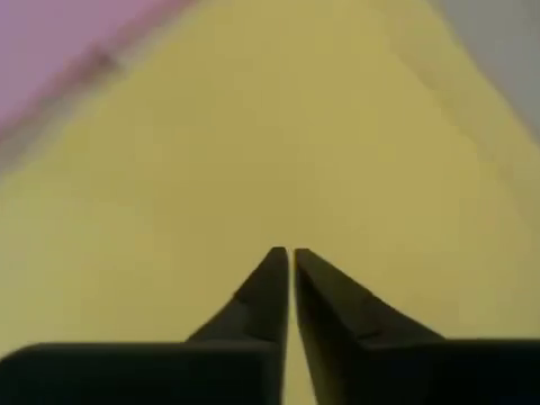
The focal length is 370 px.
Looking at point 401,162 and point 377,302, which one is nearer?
point 377,302

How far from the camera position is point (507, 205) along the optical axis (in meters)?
0.20

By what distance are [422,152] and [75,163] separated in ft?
0.59

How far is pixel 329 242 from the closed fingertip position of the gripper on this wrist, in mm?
90

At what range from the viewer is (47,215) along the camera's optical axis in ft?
0.63

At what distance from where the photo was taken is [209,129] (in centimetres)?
19.0

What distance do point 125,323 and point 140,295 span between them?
1.8cm

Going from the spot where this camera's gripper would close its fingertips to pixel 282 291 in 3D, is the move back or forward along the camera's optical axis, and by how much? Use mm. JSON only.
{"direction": "back", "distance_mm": 32}

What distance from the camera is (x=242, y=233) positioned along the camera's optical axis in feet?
0.64

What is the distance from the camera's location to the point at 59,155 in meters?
0.19

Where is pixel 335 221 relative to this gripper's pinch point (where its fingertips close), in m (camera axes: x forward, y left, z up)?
(0.086, -0.027, 0.010)

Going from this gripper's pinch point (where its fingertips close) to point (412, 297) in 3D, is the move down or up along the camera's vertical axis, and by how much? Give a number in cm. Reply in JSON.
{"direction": "down", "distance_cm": 3.2}

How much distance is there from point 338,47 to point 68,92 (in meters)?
0.14

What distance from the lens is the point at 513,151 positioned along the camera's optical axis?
193 millimetres

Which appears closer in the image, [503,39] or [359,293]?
[359,293]

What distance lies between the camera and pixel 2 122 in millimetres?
188

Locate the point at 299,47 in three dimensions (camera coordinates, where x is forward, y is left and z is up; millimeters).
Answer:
(187, -15, 78)

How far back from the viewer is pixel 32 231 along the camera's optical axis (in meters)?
0.19

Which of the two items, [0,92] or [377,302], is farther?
[0,92]

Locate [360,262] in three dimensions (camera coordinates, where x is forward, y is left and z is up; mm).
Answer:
(198, -48, -32)

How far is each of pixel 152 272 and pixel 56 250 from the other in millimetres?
53

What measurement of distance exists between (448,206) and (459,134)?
1.48 inches

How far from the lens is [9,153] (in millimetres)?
189

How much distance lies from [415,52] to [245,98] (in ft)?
0.29

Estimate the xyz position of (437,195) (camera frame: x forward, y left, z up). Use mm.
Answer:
(195, -87, 4)
